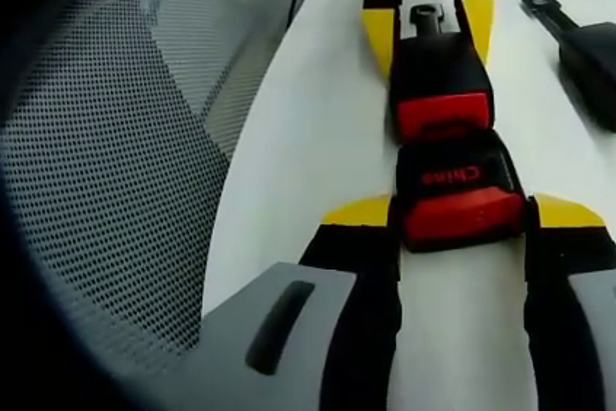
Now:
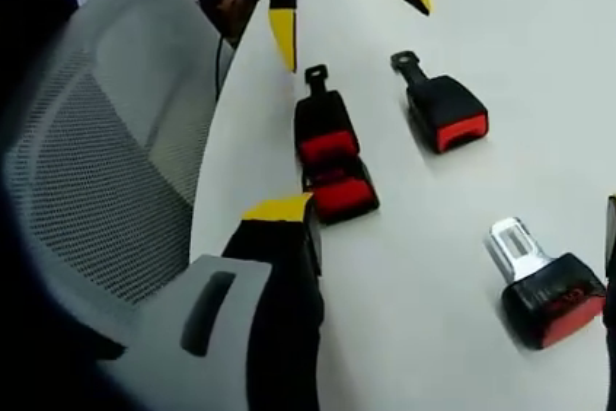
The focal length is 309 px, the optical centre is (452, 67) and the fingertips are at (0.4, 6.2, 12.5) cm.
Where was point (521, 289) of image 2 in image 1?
out of view
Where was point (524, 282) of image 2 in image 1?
out of view
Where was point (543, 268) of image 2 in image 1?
out of view
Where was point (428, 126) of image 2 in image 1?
[608, 89]
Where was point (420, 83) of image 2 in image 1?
[578, 32]
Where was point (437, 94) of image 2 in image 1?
[608, 46]
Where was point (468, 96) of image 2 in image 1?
out of view
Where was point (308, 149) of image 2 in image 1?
[411, 112]
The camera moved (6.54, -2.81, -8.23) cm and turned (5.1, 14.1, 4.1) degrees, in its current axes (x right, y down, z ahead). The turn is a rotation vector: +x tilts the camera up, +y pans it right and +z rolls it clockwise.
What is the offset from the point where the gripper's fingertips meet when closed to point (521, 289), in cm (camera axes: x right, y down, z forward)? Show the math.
In image 1: out of view, so can't triangulate
Depth ≈ 13.1 cm
Right of the camera ≈ 3.7 cm
Down from the camera ≈ 11.9 cm
Offset = (right, down, depth) - fingertips = (3.7, 11.9, 13.1) - (0.4, 6.2, 12.5) = (3.3, 5.7, 0.6) cm
If I closed now, would that point be between the fingertips? no
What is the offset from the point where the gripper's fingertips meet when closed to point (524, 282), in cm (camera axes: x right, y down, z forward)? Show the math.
In image 1: out of view, so can't triangulate
Depth ≈ 13.6 cm
Right of the camera ≈ 4.0 cm
Down from the camera ≈ 11.8 cm
Offset = (right, down, depth) - fingertips = (4.0, 11.8, 13.6) - (0.4, 6.2, 12.5) = (3.6, 5.6, 1.1) cm
If I closed now, would that point be between the fingertips? no
